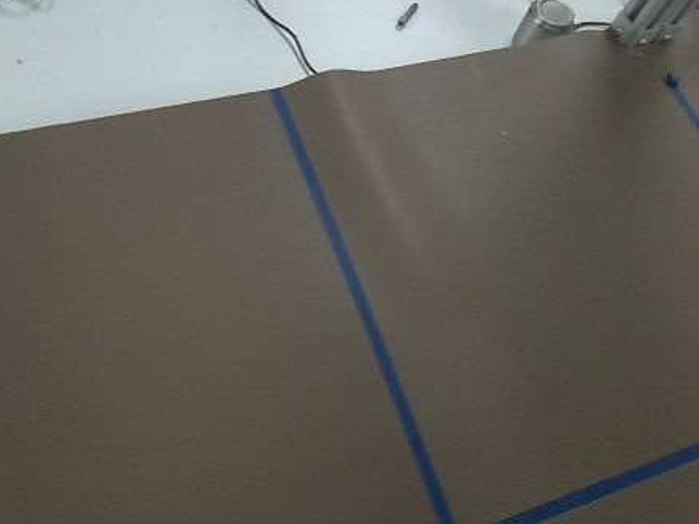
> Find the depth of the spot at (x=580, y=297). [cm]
I'd estimate 62.1 cm.
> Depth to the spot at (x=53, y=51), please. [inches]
Depth: 26.3 in.
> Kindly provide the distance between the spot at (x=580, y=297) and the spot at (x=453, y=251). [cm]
approx 11.5 cm
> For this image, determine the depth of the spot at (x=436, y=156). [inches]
Approximately 25.0 in.
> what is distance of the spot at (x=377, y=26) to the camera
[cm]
82.3 cm from the camera.
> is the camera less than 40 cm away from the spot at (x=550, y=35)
Nope.
